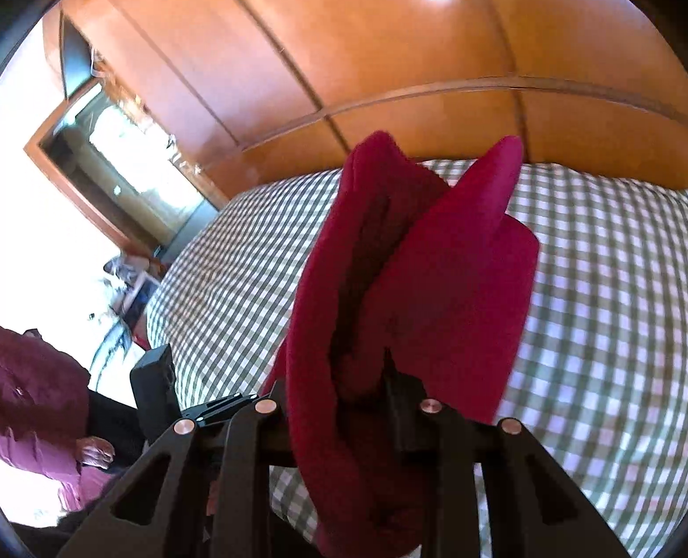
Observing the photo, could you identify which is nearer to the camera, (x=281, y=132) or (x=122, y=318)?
(x=281, y=132)

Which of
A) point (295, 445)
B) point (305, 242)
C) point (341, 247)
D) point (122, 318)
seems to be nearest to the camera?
point (295, 445)

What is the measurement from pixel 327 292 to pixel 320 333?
0.015 meters

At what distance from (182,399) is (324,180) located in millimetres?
561

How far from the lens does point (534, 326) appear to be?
0.227m

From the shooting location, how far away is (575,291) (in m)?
0.217

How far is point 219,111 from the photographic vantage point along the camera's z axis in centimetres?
63.3

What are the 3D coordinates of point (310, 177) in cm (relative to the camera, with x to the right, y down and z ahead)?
(-8.1, -24.9, 63.0)

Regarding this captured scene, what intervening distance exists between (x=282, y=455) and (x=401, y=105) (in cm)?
53.3

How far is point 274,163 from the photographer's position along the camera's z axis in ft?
2.535

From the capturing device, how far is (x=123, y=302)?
148.9 centimetres

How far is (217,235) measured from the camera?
2.424 ft

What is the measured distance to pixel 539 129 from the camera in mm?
306

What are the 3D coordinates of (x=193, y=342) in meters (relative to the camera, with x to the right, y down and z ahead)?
(-0.315, 0.131, 0.497)

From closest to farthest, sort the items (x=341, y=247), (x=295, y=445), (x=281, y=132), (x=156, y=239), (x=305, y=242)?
(x=295, y=445), (x=341, y=247), (x=305, y=242), (x=281, y=132), (x=156, y=239)

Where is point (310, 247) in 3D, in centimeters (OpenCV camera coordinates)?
(-6.0, -5.6, 48.0)

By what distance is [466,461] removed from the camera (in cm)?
5.2

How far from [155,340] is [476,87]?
0.923m

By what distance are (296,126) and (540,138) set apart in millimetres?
538

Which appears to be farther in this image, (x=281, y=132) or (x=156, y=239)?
(x=156, y=239)

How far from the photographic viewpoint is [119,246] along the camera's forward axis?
5.229ft

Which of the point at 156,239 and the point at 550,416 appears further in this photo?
the point at 156,239

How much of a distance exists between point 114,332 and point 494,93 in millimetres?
2176
